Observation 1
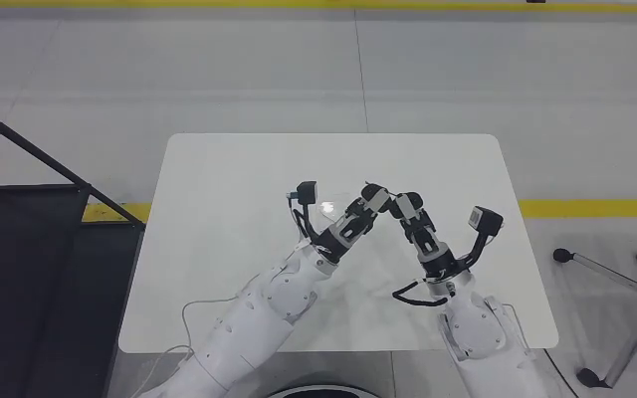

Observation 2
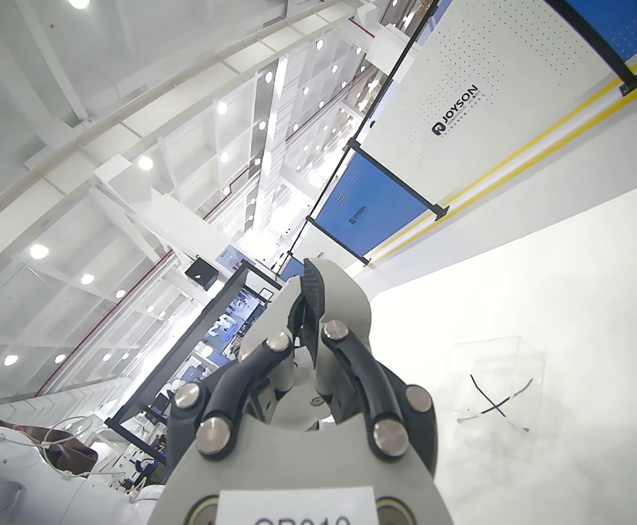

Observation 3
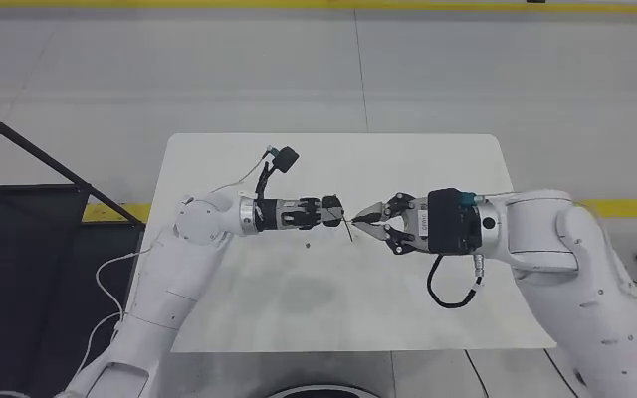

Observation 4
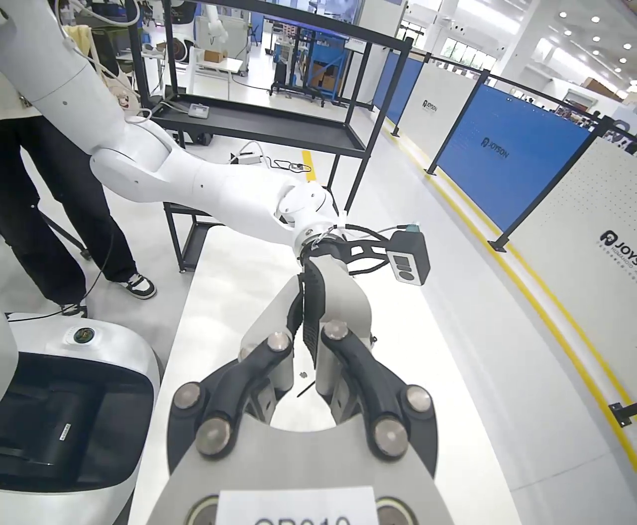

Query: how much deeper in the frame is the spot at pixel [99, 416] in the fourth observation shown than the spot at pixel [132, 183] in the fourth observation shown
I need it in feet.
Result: 0.7 feet
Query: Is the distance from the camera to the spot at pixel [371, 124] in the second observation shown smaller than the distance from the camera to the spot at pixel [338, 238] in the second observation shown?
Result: yes
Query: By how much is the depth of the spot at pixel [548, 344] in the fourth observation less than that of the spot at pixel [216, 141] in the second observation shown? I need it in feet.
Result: 7.3 feet
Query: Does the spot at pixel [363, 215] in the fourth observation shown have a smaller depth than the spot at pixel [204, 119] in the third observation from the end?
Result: yes
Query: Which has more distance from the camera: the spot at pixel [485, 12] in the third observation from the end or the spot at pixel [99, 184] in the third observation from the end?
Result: the spot at pixel [99, 184] in the third observation from the end
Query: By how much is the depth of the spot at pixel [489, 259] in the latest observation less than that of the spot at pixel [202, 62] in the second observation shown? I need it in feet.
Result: 3.4 feet
